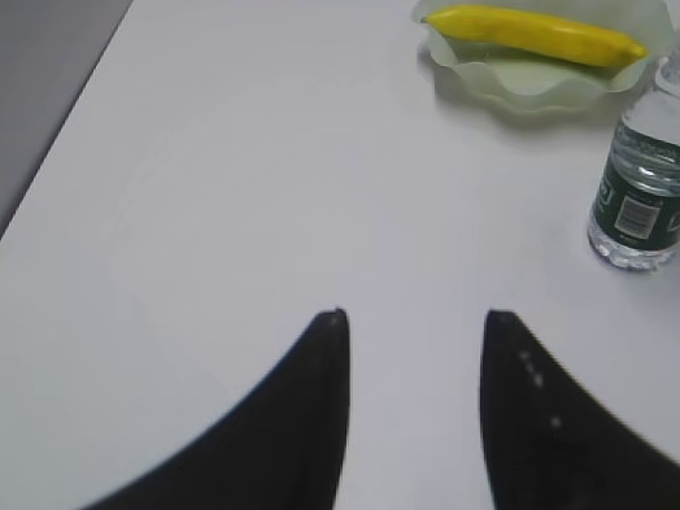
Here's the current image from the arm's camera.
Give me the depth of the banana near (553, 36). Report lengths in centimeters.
Looks like 55.0 cm.
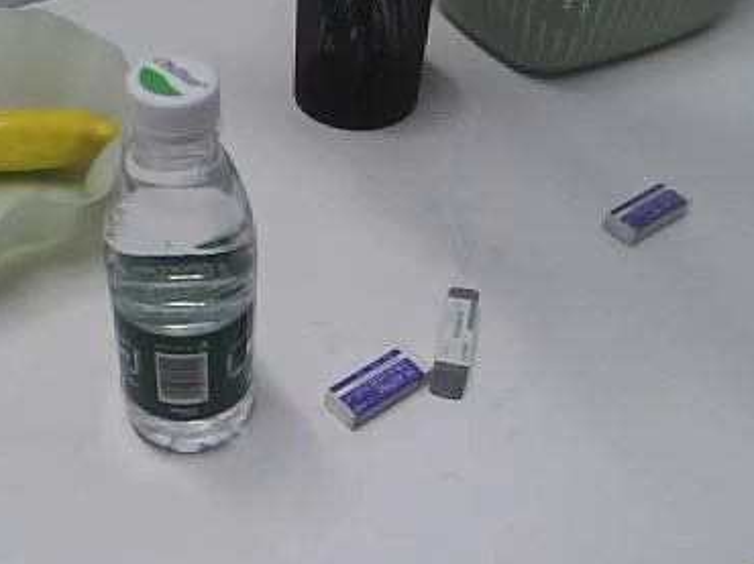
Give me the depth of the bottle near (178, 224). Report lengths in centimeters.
Looks like 35.3 cm.
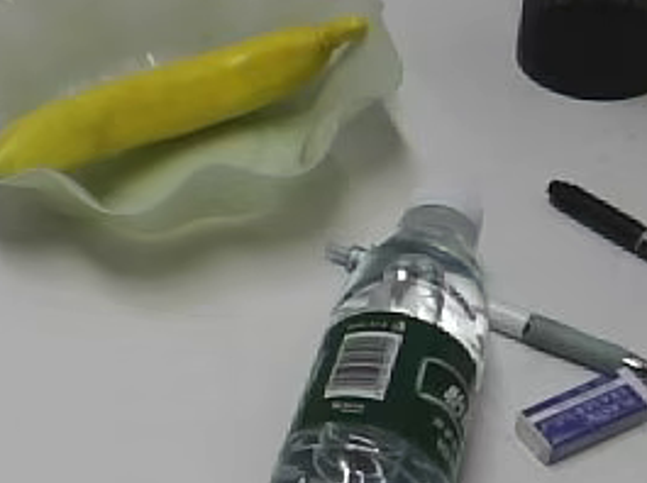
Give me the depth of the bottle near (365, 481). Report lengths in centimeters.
Looks like 37.5 cm.
